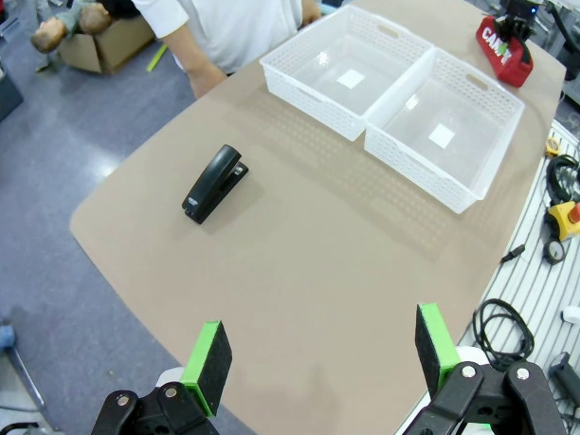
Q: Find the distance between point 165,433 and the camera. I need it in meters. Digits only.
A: 0.089
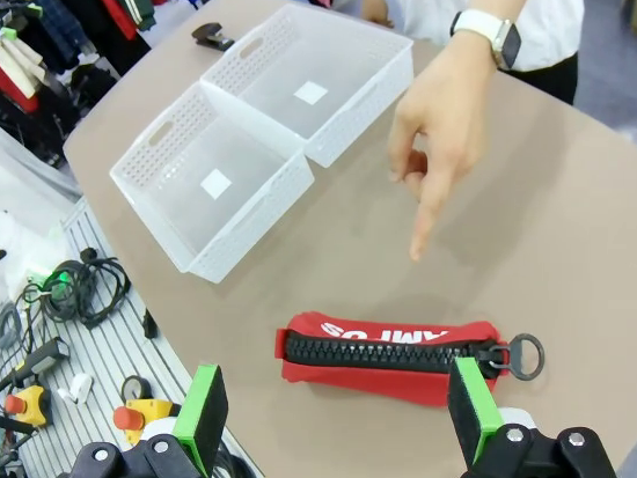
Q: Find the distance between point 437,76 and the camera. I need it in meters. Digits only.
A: 0.337
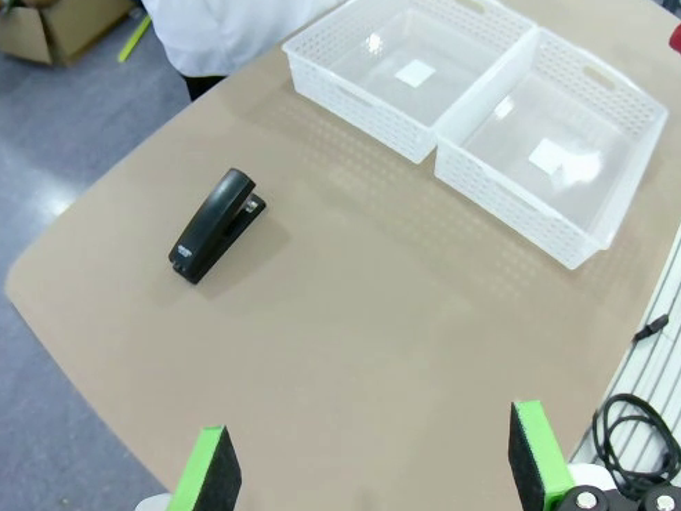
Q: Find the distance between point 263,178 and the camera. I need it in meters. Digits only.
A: 0.565
